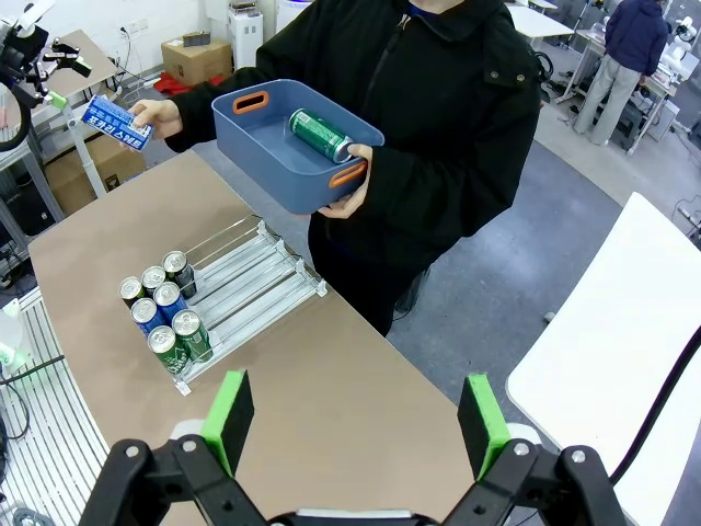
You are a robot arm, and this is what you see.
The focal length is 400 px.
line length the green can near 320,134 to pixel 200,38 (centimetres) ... 278
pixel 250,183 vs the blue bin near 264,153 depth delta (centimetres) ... 169
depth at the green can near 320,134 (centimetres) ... 68
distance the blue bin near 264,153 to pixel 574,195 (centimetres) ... 273
